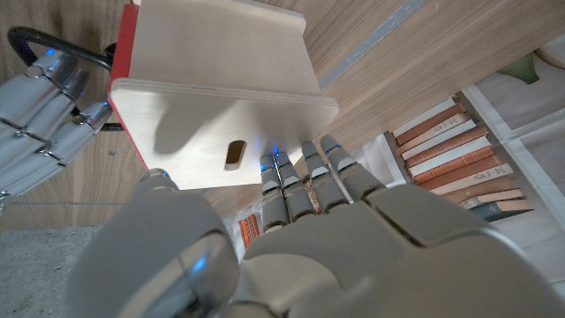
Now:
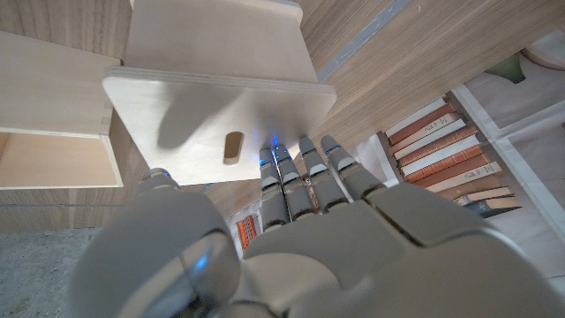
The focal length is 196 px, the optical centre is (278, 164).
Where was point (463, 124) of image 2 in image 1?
[473, 124]
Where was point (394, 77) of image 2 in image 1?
[405, 76]
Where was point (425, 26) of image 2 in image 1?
[440, 25]
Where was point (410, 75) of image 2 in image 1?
[421, 75]
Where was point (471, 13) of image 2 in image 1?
[488, 12]
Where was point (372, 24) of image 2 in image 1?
[388, 22]
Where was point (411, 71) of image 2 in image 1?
[423, 70]
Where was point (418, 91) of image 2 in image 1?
[428, 91]
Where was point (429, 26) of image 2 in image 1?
[444, 25]
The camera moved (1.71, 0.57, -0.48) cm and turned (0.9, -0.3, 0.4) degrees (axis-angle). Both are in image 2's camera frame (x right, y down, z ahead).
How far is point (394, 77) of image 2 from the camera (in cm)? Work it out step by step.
In image 1: (405, 76)
Lens distortion: small, but non-square pixels can throw off triangulation
Estimated depth ≈ 35.8 cm
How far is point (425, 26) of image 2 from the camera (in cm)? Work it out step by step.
In image 1: (440, 25)
Lens distortion: small, but non-square pixels can throw off triangulation
Estimated depth ≈ 28.1 cm
